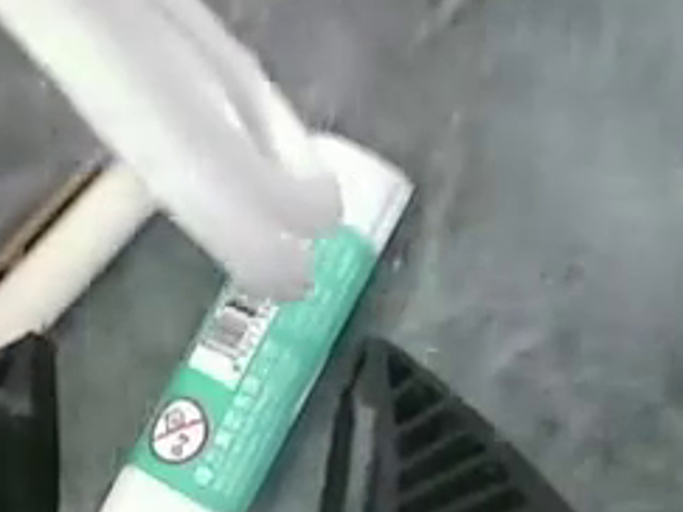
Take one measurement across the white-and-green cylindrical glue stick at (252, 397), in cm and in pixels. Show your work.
True size ≈ 1.9 cm
Edge pixels: (182, 361), (297, 421)
Apparent size = √((297 - 182)² + (421 - 361)²) = 130 px
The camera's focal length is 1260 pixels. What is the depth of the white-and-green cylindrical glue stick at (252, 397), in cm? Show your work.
Depth = focal length · true size / apparent size = 1260 · 1.9 / 130 = 18.4 cm
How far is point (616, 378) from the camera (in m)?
0.20
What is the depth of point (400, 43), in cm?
21.7
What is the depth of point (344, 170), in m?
0.19
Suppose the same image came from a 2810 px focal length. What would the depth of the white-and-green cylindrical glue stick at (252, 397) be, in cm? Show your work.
Depth = focal length · true size / apparent size = 2810 · 1.9 / 130 = 41.1 cm
